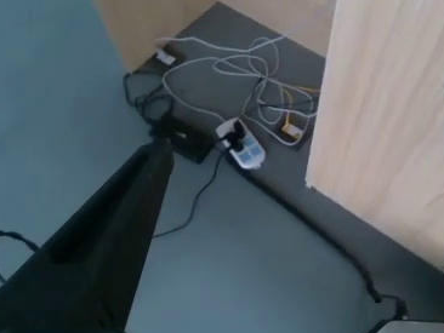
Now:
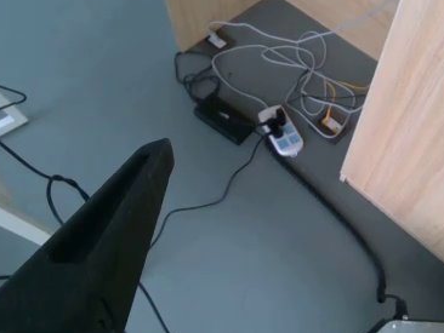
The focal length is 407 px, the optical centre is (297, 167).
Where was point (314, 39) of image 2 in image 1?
[266, 46]
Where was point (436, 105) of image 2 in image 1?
[386, 109]
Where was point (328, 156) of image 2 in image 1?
[291, 164]
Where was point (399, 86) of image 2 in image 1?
[348, 93]
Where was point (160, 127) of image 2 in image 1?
[116, 155]
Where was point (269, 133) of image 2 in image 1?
[230, 148]
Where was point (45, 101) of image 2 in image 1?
out of view
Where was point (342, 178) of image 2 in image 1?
[308, 185]
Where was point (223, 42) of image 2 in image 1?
[173, 58]
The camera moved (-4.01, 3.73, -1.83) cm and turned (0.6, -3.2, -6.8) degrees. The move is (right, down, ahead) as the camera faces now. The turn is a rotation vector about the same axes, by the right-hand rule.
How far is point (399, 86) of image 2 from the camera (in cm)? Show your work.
Same point in image 1: (348, 93)
Lens distortion: small
With the camera's turn undone = (348, 93) rotated by (-0.6, 3.2, 6.8) degrees = (379, 105)
Parallax in x = 379 - 399 = -20 px
Pixels from centre = 379 - 297 = 82 px
Depth = (focal length * move right - pixels from centre * move ahead) / parallax = (407 * (-4.01) - 82 * (-1.83)) / (-20) = (-1632.07 - (-150.06)) / (-20) = -1482.01 / (-20) = 74.1 cm
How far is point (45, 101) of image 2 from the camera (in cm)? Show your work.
Same point in image 1: out of view, so can't triangulate
Estimated depth: about 119.5 cm
